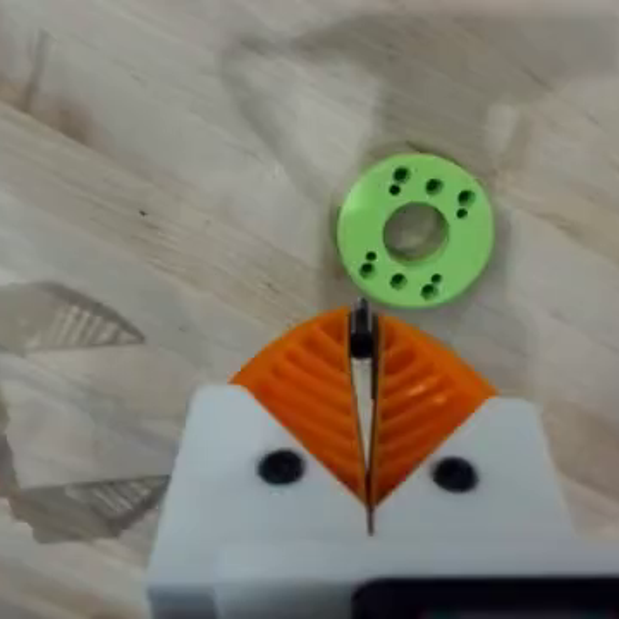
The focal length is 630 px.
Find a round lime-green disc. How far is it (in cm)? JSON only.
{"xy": [416, 177], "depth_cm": 34.4}
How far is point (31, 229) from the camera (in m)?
0.368
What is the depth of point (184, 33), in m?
0.336
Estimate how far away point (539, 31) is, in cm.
34.1
